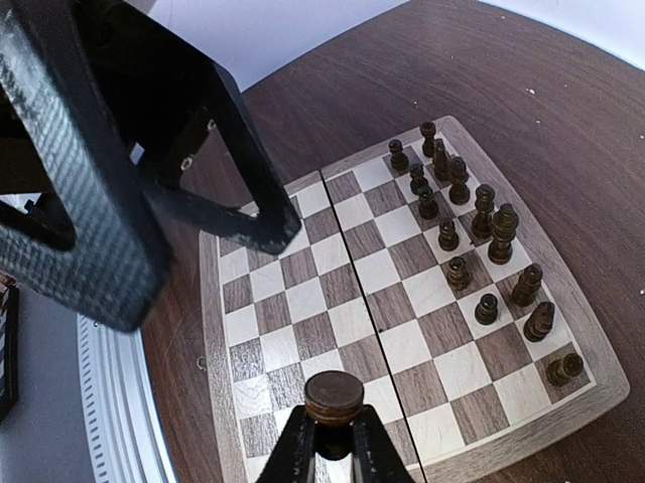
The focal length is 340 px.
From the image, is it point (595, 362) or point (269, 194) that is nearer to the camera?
point (269, 194)

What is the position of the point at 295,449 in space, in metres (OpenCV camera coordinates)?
(-0.007, 0.048, 0.068)

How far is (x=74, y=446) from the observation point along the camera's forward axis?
283 mm

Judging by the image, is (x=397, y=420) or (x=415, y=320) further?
(x=415, y=320)

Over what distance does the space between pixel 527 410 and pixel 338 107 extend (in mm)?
388

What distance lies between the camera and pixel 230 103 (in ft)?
0.37

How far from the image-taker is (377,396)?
20.4 cm

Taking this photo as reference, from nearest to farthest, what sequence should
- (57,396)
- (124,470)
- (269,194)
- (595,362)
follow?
1. (269,194)
2. (595,362)
3. (124,470)
4. (57,396)

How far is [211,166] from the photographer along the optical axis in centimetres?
45.1

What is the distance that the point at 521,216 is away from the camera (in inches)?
9.08

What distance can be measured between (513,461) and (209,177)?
448 mm

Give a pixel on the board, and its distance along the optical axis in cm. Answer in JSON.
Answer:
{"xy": [333, 302], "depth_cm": 25.1}

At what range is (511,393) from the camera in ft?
0.57

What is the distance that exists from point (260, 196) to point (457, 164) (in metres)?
0.17

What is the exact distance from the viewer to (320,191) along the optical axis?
1.026 ft

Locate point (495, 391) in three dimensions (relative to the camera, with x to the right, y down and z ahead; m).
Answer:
(0.103, 0.094, 0.178)

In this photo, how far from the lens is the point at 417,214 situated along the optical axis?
264 mm

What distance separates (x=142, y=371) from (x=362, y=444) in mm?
328
